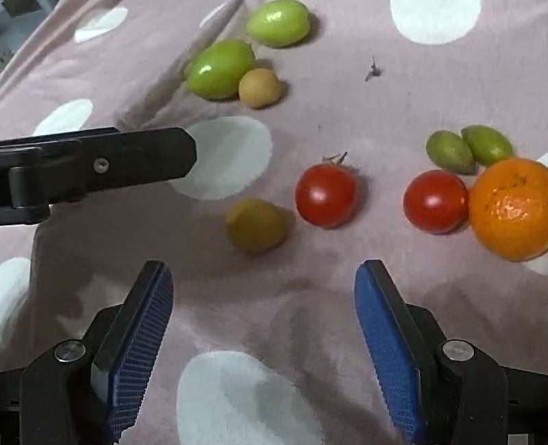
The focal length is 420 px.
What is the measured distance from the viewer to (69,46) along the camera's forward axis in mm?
426

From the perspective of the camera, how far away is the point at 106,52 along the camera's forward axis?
390 millimetres

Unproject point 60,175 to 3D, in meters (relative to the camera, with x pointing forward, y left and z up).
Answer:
(0.104, 0.058, 0.011)

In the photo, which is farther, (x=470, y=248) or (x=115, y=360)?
(x=470, y=248)

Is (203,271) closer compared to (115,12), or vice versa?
(203,271)

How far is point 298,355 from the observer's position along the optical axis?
14.6 cm

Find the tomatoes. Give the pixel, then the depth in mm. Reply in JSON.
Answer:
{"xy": [327, 195], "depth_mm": 195}

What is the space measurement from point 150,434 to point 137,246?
10.3 centimetres

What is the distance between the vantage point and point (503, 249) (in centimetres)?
15.5

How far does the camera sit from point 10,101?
402mm

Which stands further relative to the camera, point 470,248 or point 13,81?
point 13,81

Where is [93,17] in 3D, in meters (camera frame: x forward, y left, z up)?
(0.441, 0.223, 0.245)

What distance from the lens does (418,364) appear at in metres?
0.076

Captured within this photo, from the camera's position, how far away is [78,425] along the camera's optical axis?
0.063m

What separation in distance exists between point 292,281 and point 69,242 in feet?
0.427

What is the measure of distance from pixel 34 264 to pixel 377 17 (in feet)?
0.946

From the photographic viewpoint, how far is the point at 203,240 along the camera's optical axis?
22.4 centimetres

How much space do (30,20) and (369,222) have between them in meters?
2.292
